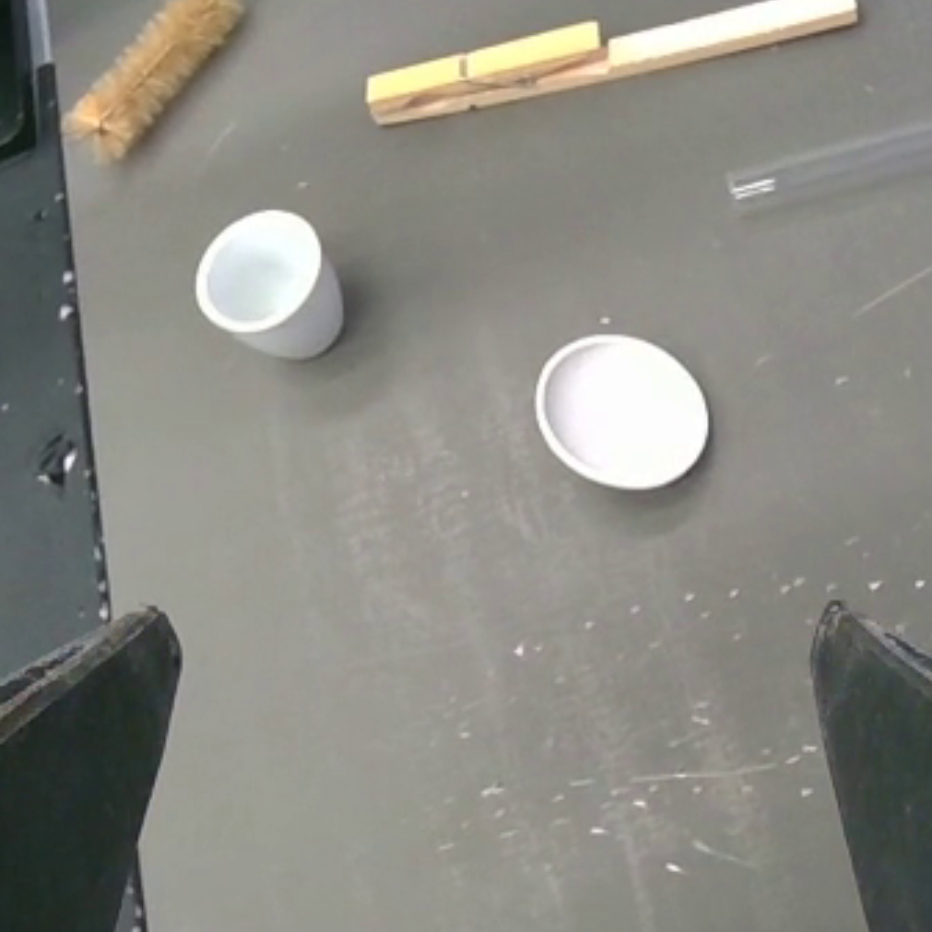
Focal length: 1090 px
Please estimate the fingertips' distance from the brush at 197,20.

Roughly 392 mm

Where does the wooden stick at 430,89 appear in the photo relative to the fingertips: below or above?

Above

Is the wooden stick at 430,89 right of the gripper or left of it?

Left

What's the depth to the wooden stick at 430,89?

Roughly 394 mm

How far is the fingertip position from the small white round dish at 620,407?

Roughly 191 mm

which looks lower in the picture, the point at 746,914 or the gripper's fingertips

The point at 746,914

